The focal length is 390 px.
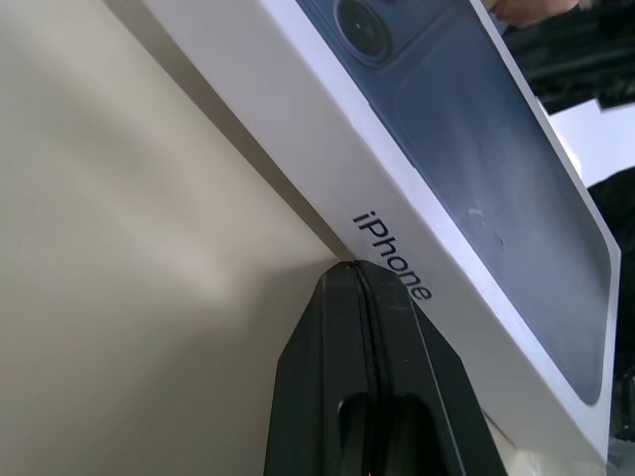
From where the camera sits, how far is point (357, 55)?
80 mm

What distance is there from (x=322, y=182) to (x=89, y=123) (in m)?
0.047

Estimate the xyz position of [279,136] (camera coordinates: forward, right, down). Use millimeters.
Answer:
(79, -8, -21)

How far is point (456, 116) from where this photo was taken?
103 millimetres

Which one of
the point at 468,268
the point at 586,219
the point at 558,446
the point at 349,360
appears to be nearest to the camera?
the point at 349,360

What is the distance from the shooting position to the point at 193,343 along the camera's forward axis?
76 millimetres

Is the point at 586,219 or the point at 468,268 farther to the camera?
the point at 586,219

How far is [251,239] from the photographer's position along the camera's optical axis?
0.092 meters

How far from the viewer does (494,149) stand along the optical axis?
0.378 ft

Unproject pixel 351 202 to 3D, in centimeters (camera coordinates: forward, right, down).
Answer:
(8.3, 0.7, -0.8)

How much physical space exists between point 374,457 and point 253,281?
45 millimetres

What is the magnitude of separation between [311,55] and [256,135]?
0.019 meters

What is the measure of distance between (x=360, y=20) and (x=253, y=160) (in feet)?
0.130

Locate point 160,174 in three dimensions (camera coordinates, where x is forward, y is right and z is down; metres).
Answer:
(0.081, -0.033, -0.014)

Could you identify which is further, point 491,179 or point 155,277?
point 491,179

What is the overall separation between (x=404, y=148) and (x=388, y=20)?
37 millimetres

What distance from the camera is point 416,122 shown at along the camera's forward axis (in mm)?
88

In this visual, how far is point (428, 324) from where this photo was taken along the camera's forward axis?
0.072 m

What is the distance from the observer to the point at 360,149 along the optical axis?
0.075 m

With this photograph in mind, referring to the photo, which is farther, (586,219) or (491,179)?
(586,219)

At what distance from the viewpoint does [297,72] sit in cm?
7.0

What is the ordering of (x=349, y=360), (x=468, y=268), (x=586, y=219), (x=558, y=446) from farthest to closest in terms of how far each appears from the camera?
(x=586, y=219), (x=558, y=446), (x=468, y=268), (x=349, y=360)

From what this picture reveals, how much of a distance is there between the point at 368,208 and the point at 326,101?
24 mm
